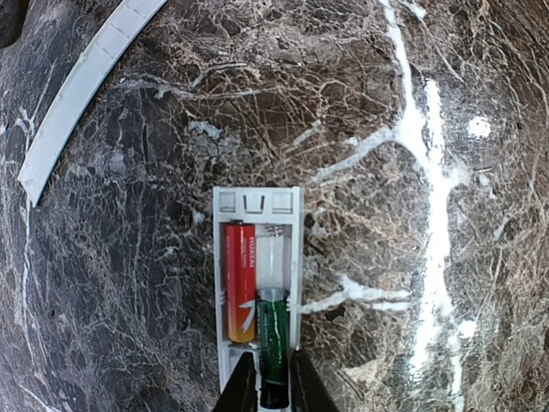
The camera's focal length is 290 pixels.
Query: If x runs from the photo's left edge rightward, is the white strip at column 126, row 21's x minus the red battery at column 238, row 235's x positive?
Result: no
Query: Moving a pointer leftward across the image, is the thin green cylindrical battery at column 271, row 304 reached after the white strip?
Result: no
